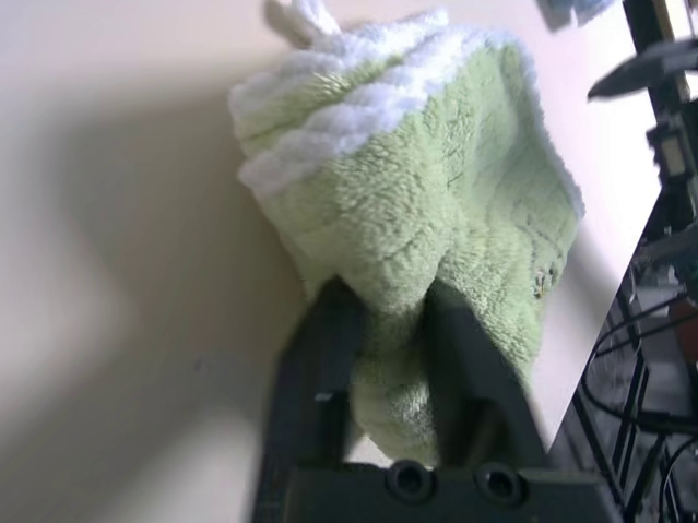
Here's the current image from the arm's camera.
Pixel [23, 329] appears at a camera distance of 0.099 m.
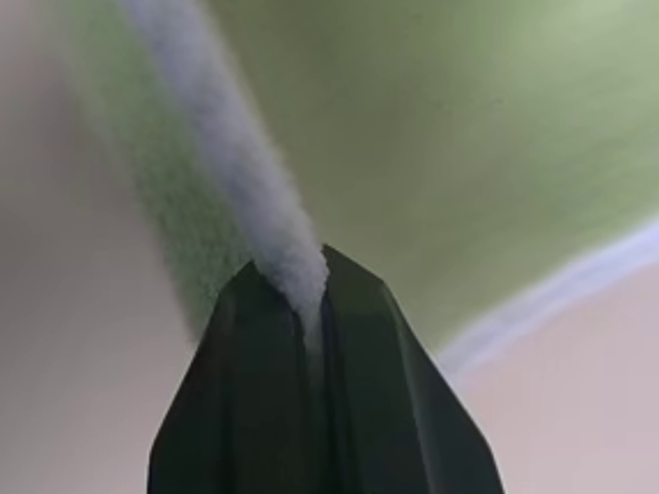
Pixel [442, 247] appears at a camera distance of 0.176 m.
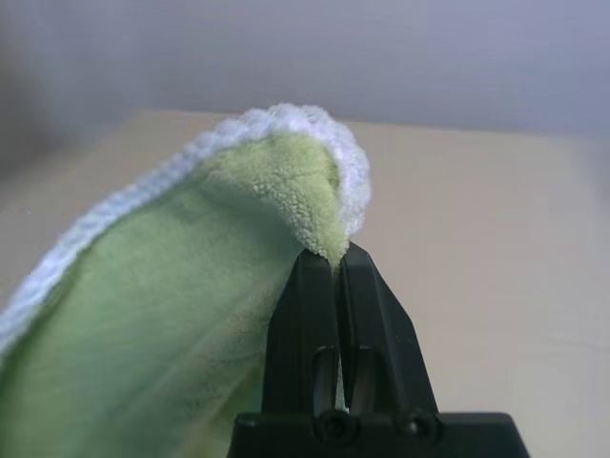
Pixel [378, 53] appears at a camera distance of 0.802 m.
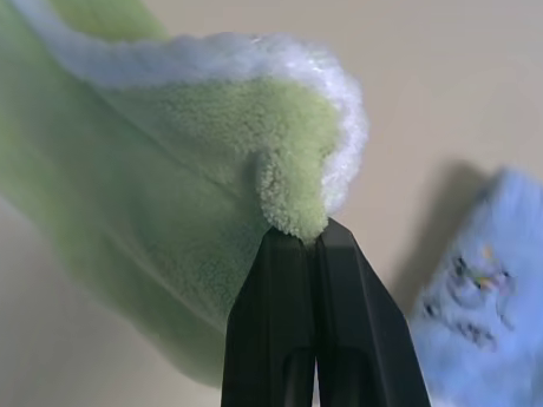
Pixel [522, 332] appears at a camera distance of 0.259 m.
